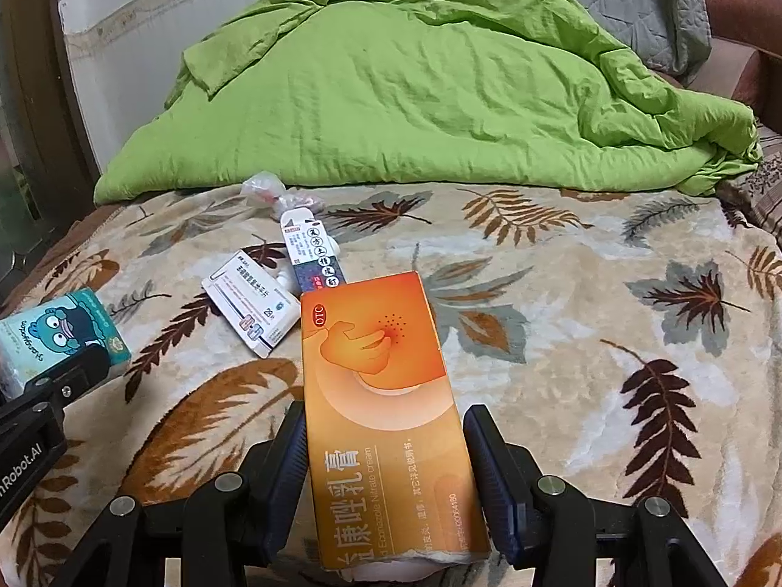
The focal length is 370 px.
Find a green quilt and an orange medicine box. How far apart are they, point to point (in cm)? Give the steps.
Green quilt: pixel (466, 71), depth ~ 51.6 cm
Orange medicine box: pixel (394, 494), depth ~ 9.3 cm
Gap across the image ~ 47.0 cm
Depth gap = 51.6 - 9.3 = 42.3 cm
Total distance = sqrt(gap across the image**2 + depth gap**2) = sqrt(47.0**2 + 42.3**2) = 63.2 cm
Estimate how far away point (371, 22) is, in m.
0.55
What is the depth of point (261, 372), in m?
0.26
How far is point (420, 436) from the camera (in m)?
0.10
